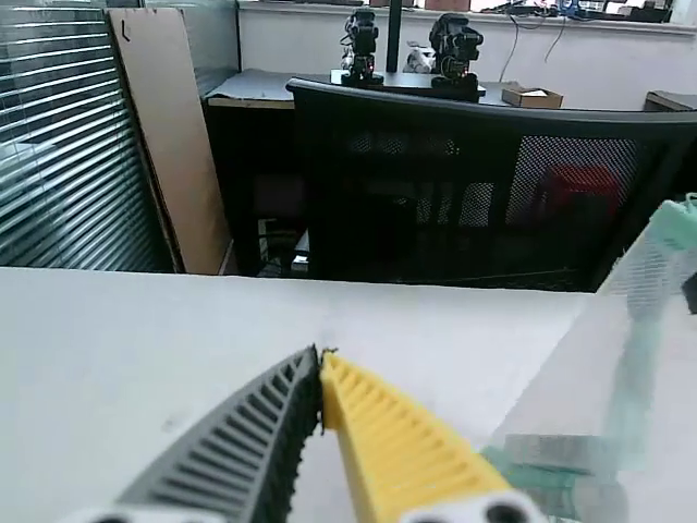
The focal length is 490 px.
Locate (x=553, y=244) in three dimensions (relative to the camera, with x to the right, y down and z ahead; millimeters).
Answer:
(282, -22, 680)

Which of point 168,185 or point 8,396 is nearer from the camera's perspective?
point 8,396

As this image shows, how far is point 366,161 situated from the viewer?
1.983 ft

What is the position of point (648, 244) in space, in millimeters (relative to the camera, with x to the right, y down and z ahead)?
(118, -6, 194)

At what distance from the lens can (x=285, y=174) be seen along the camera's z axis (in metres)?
1.738

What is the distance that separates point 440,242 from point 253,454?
61.0 centimetres

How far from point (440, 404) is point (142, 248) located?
981 mm

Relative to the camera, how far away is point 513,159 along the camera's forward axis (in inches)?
22.39

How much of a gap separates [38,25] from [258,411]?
0.946 meters

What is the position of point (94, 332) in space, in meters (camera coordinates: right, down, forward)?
(-0.232, 0.065, 0.449)

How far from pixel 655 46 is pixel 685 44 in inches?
4.81

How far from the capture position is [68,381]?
39.1 centimetres

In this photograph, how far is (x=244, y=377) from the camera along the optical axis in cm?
40.6

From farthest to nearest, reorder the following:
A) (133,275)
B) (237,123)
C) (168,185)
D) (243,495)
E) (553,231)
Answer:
(237,123), (168,185), (553,231), (133,275), (243,495)

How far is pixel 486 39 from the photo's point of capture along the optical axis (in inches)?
73.33

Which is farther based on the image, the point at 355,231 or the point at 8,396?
the point at 355,231

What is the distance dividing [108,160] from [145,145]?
0.090 meters

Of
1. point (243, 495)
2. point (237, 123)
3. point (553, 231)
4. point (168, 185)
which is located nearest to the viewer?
point (243, 495)

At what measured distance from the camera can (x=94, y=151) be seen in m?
0.973

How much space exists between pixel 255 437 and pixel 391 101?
0.472 m

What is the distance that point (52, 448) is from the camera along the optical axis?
334 mm

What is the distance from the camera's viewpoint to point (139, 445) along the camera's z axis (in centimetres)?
34.1
